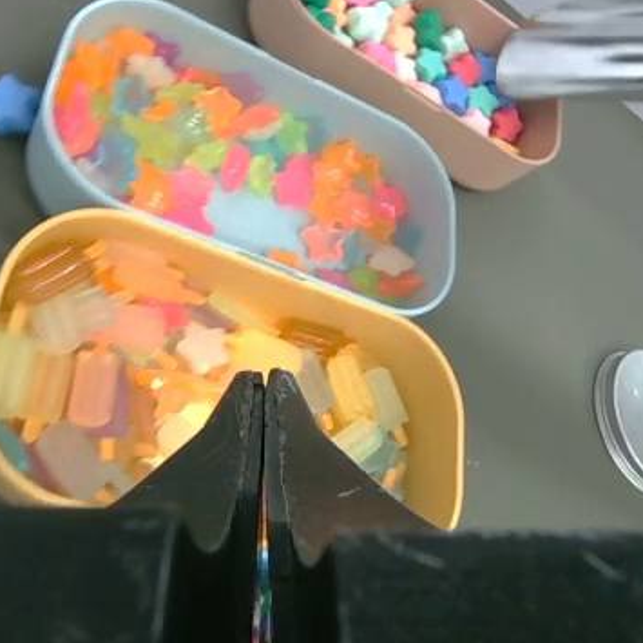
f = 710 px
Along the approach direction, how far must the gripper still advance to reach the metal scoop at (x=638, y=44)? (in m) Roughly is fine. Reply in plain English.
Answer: The forward offset of the metal scoop at (x=638, y=44) from the gripper's fingertips along the tool axis is 0.25 m.
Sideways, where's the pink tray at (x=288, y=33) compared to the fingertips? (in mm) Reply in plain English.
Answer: The lateral move that lines the hand up with the pink tray at (x=288, y=33) is 11 mm right.
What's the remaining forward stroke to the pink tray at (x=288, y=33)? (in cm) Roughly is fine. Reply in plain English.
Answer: In the pointing direction, the distance still to close between the jaws and the pink tray at (x=288, y=33) is 24 cm.
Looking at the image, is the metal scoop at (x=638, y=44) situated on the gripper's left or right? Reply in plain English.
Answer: Relative to the end effector, the metal scoop at (x=638, y=44) falls on the right.
